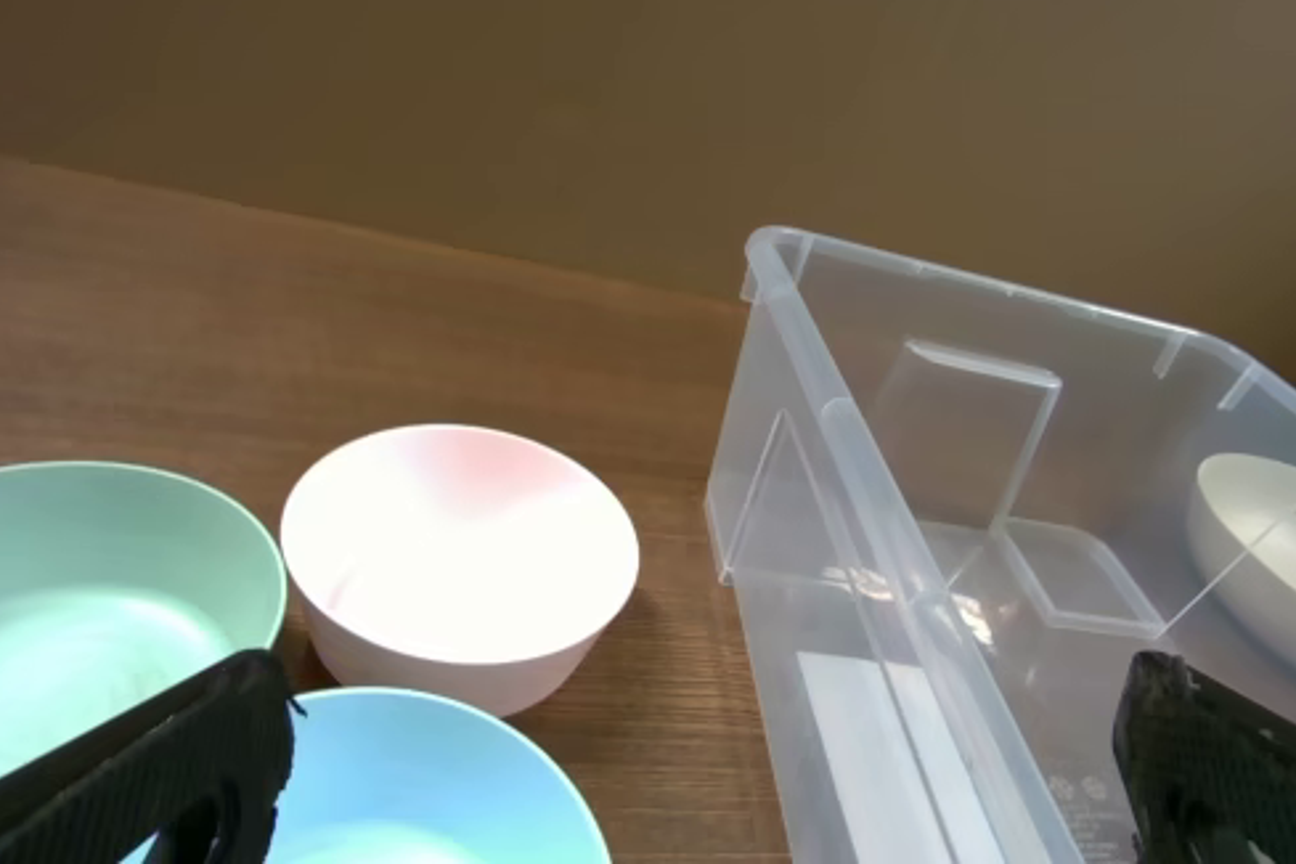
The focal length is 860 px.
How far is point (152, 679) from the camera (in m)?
0.265
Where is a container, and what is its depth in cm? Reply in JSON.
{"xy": [1034, 491], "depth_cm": 48.1}
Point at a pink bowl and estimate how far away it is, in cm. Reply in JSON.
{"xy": [457, 536], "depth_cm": 34.4}
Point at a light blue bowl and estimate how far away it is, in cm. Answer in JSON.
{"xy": [422, 785], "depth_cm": 23.9}
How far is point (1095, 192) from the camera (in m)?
0.645
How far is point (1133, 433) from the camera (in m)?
0.472
